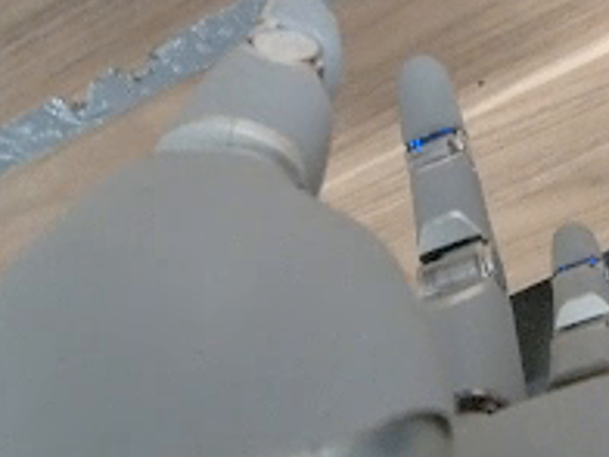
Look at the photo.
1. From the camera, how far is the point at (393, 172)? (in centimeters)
approximately 35.8cm
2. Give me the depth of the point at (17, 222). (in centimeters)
approximately 34.9cm
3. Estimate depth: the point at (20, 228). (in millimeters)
approximately 353mm
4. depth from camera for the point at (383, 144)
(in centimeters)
approximately 34.4cm
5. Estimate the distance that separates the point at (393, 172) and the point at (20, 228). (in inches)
approximately 7.0in
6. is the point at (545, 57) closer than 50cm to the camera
yes
